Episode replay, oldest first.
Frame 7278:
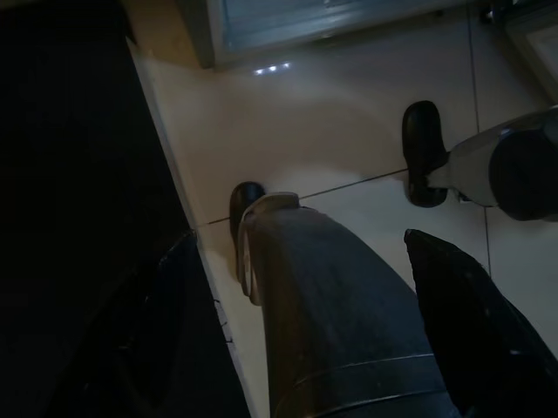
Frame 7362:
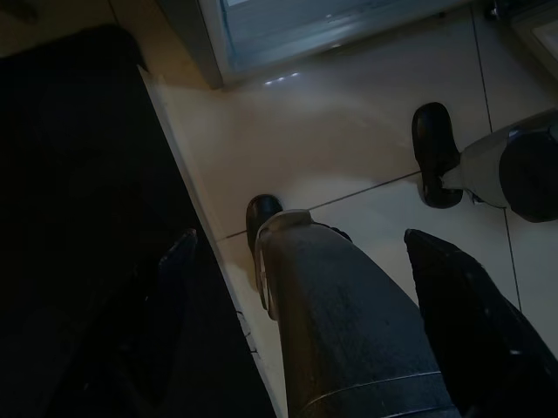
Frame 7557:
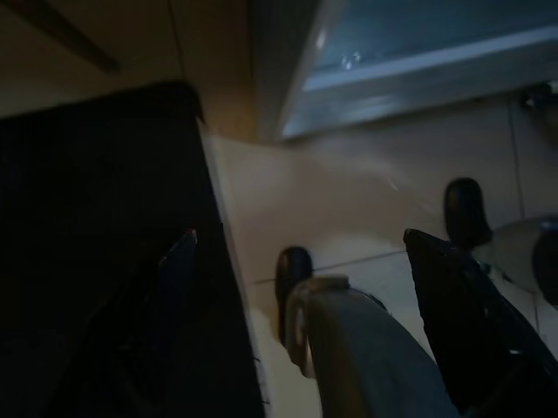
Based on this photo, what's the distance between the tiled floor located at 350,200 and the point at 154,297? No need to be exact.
58 centimetres

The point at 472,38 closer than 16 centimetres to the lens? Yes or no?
no

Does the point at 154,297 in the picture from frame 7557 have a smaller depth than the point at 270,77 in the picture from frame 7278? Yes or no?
yes

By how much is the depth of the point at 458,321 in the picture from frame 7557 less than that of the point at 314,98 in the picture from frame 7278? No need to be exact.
51 centimetres

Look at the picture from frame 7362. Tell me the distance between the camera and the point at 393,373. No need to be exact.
12 centimetres

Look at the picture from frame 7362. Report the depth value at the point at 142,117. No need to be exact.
56 centimetres

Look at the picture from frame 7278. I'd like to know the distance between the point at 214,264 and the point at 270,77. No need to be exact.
33 centimetres

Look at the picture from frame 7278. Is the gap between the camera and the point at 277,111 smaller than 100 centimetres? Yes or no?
yes

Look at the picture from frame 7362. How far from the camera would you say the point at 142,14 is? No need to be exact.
54 centimetres

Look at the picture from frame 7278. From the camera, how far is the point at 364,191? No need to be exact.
63 centimetres

